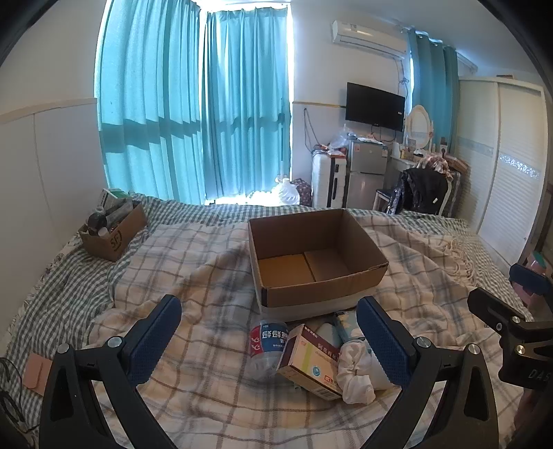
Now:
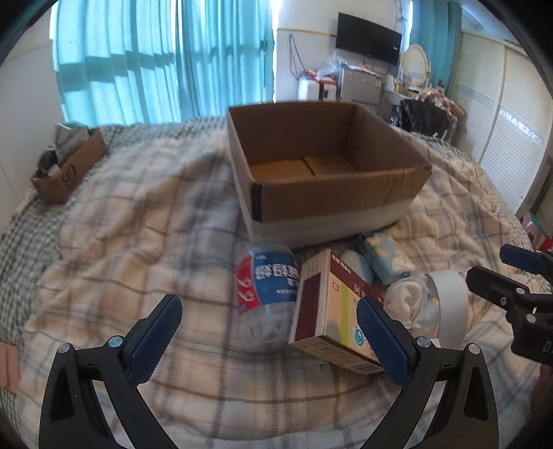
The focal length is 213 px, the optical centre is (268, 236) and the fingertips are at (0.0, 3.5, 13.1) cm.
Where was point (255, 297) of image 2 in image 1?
[260, 348]
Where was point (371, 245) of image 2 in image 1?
[340, 320]
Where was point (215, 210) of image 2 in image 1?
[238, 292]
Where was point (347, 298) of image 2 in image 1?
[310, 350]
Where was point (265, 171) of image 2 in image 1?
[274, 264]
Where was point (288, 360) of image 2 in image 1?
[278, 388]
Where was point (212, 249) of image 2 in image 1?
[235, 318]
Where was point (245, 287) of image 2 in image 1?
[255, 342]
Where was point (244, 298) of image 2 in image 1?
[254, 348]
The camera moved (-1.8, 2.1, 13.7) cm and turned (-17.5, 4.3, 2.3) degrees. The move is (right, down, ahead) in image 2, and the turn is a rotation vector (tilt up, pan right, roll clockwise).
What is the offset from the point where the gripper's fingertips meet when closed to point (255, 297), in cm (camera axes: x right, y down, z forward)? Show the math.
Match in image 1: (260, 348)
Lens distortion: too large to triangulate
Estimated depth ≈ 16.8 cm
Right of the camera = (x − centre x) × depth ÷ focal length = (255 − 268) × 16.8 ÷ 213 = -1.0 cm
Down from the camera = (y − centre y) × depth ÷ focal length = (297 − 236) × 16.8 ÷ 213 = 4.8 cm
Offset = (right, down, depth) − fingertips = (-1.0, 4.8, 16.8) − (0.0, 3.5, 13.1) = (-1.0, 1.3, 3.7) cm
Would the fingertips close on that exact spot? no
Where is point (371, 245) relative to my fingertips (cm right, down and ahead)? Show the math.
Match in image 1: (340, 320)
Lens distortion: large, but it mostly cancels out here
With the camera's turn undone = (340, 320) rotated by (17.5, -4.3, -2.3) degrees = (320, 248)
Disparity in x = 320 − 371 = -51 px
Pixels from centre = 320 − 268 = 52 px
Depth = (focal length × move right − pixels from centre × move ahead) ÷ disparity = (213 × (-1.8) − 52 × 13.7) ÷ (-51) = (-383.4 − 712.4) ÷ (-51) = -1095.8 ÷ (-51) = 21.5 cm
Right of the camera ≈ 11.3 cm
Down from the camera ≈ 0.9 cm
Offset = (right, down, depth) − fingertips = (11.3, 0.9, 21.5) − (0.0, 3.5, 13.1) = (11.3, -2.6, 8.4) cm
Would the fingertips close on that exact spot? no
